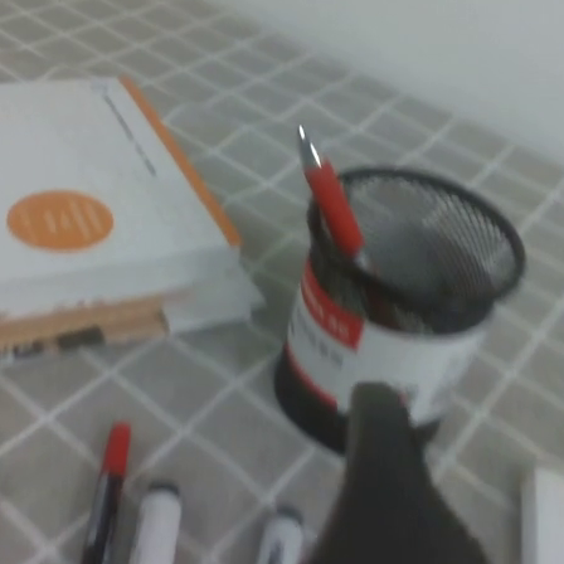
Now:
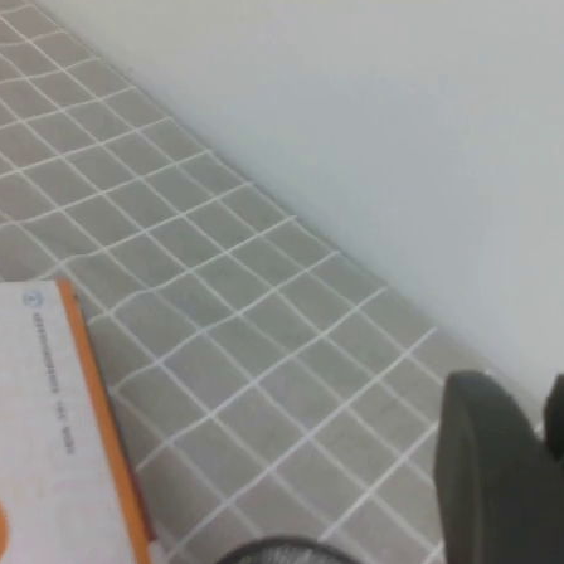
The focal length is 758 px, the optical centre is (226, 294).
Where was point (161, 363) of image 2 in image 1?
[216, 151]
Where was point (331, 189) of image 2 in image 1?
[346, 16]
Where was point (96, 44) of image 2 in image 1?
out of view
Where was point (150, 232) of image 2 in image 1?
[187, 69]
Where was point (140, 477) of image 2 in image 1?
hidden
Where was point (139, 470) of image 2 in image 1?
hidden
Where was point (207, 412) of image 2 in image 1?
[263, 181]
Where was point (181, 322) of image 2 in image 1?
[228, 124]
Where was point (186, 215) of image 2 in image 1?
[217, 56]
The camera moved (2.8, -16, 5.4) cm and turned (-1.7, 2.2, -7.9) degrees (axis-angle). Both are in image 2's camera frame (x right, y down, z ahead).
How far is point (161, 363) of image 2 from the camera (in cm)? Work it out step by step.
Same point in image 1: (216, 151)
Lens distortion: small
With the camera's turn undone = (216, 151) rotated by (1.7, -2.2, 7.9) degrees = (208, 125)
Parallax in y = 125 - 363 = -238 px
Pixels from centre = 125 - 294 = -169 px
Depth = (focal length * move down - pixels from centre * move ahead) / parallax = (758 * (-16) - (-169) * 5.4) / (-238) = (-12128 - (-912.6)) / (-238) = -11215.4 / (-238) = 47.1 cm
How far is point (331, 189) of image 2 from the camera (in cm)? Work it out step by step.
Same point in image 1: (346, 16)
Lens distortion: small
With the camera's turn undone = (346, 16) rotated by (1.7, -2.2, 7.9) degrees = (356, 9)
Parallax in y = 9 - 189 = -180 px
Pixels from centre = 9 - 294 = -285 px
Depth = (focal length * move down - pixels from centre * move ahead) / parallax = (758 * (-16) - (-285) * 5.4) / (-180) = (-12128 - (-1539)) / (-180) = -10589 / (-180) = 58.8 cm
